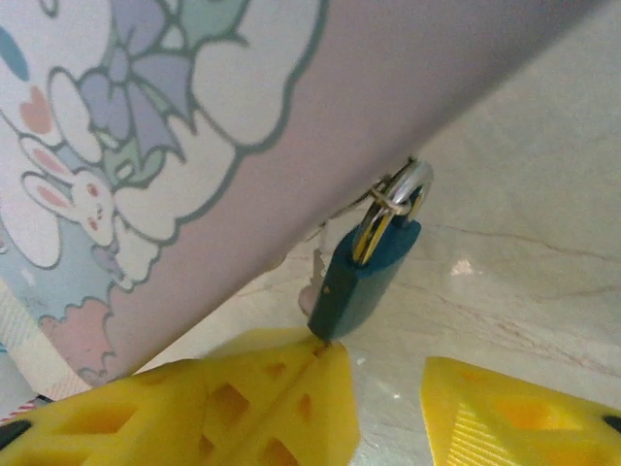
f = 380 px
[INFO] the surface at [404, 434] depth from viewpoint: 15 cm
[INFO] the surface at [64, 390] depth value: 46 cm
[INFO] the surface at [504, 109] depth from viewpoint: 9 cm
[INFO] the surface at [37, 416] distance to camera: 7 cm
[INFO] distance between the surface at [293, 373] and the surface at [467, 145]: 7 cm
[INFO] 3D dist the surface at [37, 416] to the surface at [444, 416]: 8 cm
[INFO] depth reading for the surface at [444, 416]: 8 cm
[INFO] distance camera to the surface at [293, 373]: 8 cm
